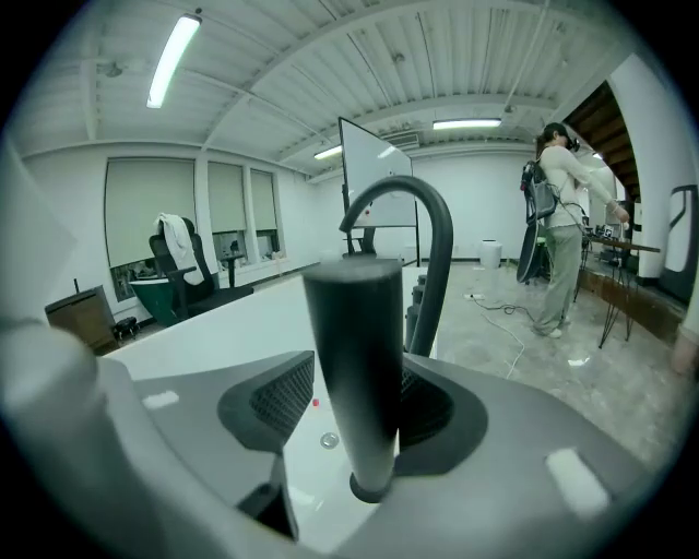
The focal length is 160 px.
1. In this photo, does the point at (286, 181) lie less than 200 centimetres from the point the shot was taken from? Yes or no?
no
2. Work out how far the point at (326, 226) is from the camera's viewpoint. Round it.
The point at (326, 226) sits about 489 centimetres away.
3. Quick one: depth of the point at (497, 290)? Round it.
Somewhere near 170 centimetres.
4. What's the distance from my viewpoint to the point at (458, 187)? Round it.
I'd say 307 centimetres.
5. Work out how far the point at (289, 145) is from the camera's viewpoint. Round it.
297 centimetres or so.
